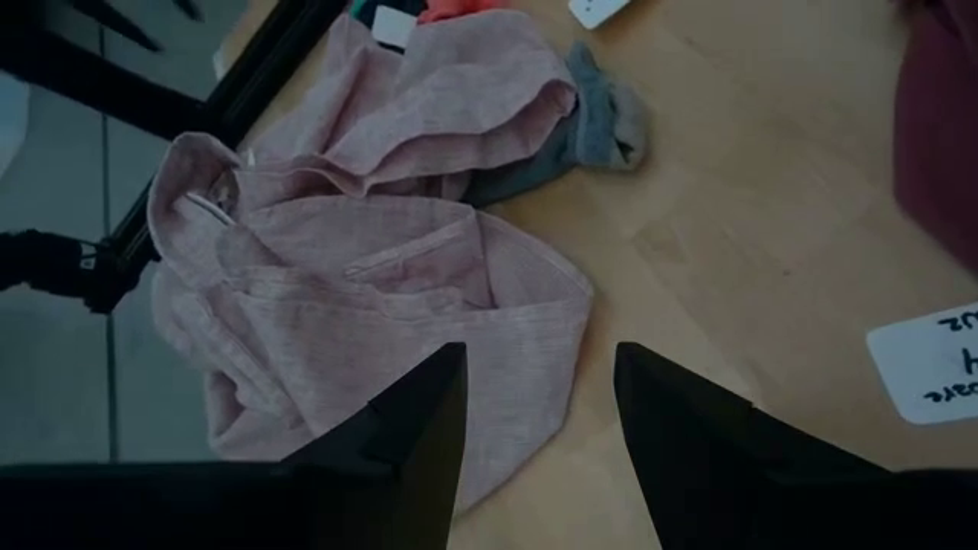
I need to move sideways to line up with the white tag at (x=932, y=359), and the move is 144 mm right.
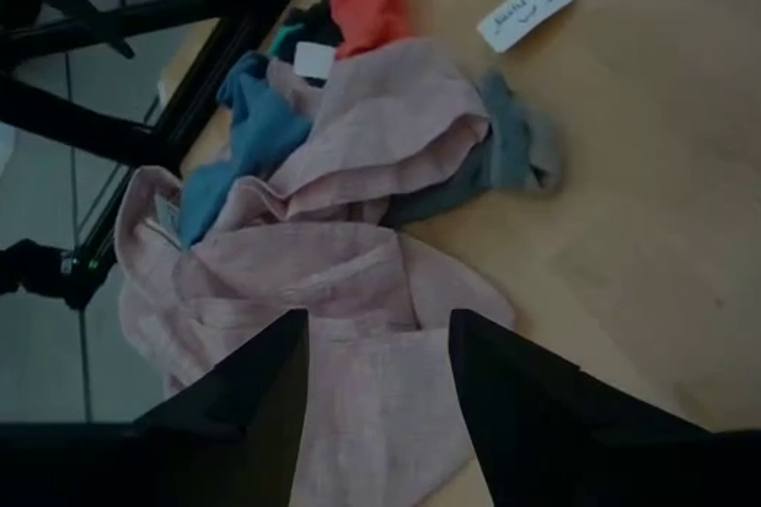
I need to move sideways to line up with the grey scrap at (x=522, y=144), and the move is 87 mm right.
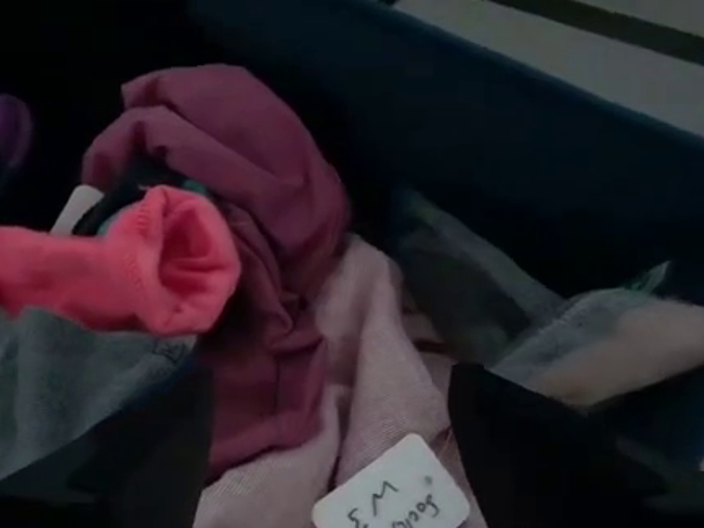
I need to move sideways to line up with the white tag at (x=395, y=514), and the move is 29 mm right.
